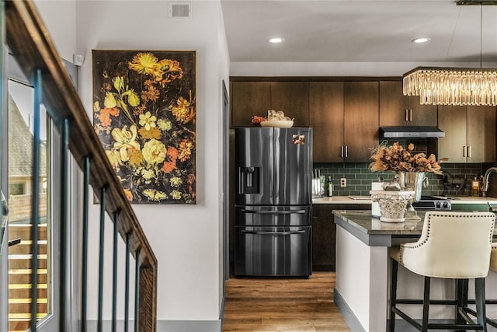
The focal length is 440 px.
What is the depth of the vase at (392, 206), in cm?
311.9
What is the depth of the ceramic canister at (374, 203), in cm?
338.7
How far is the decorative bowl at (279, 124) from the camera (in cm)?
482.4
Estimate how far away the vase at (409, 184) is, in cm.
320.9
